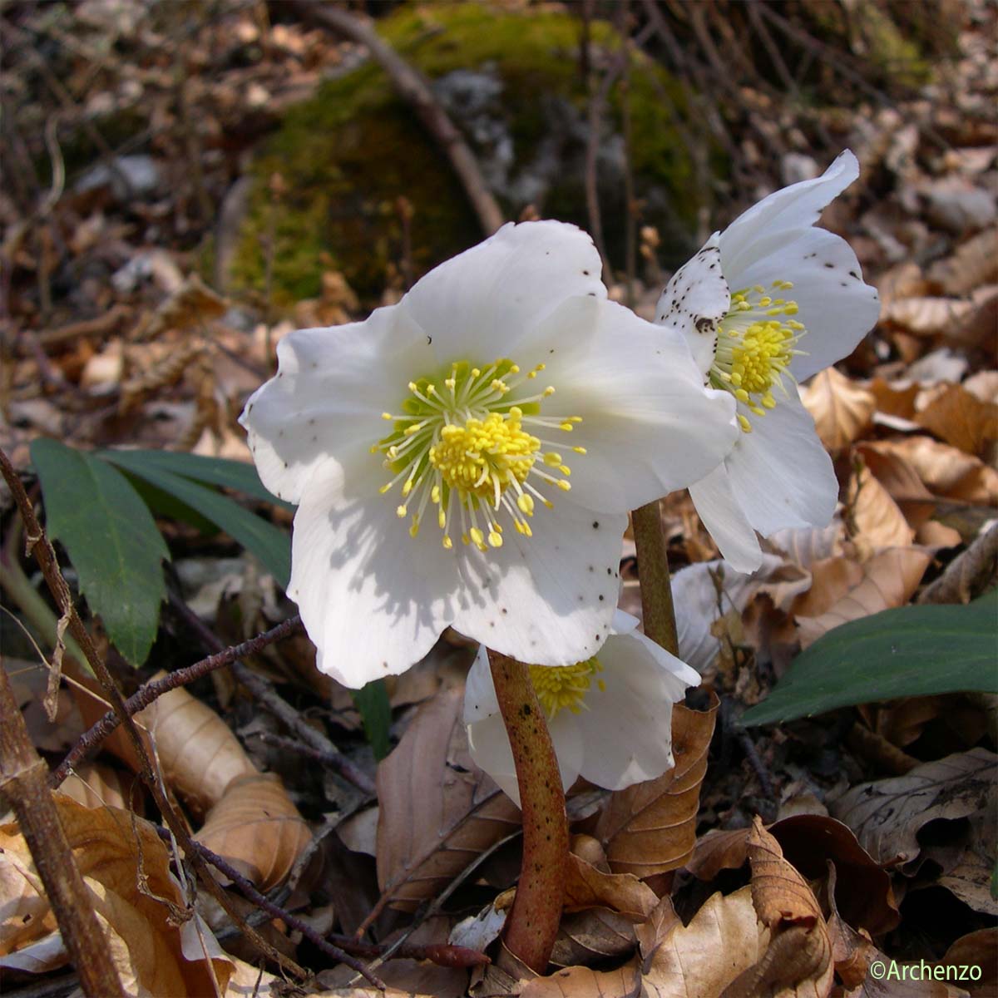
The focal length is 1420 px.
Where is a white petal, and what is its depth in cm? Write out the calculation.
Location: (365, 580)
Endpoints: (325, 466), (397, 672)
Apparent size = sqrt((397 - 325)^2 + (672 - 466)^2) = 218 px
True size: about 3.3 cm
Distance = focal length * true size / apparent size = 1420 * 3.3 / 218 = 21.5 cm
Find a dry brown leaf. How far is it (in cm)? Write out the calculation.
Location: (435, 805)
Endpoints: (411, 909), (455, 688)
Apparent size = sqrt((455 - 411)^2 + (909 - 688)^2) = 225 px
True size: about 4.0 cm
Distance = focal length * true size / apparent size = 1420 * 4.0 / 225 = 25.2 cm
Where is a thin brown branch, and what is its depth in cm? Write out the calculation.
Location: (159, 690)
Endpoints: (49, 777), (298, 617)
Apparent size = sqrt((298 - 49)^2 + (777 - 617)^2) = 296 px
True size: about 4.7 cm
Distance = focal length * true size / apparent size = 1420 * 4.7 / 296 = 22.5 cm
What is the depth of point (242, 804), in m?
0.256
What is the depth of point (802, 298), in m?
0.249
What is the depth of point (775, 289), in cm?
24.8
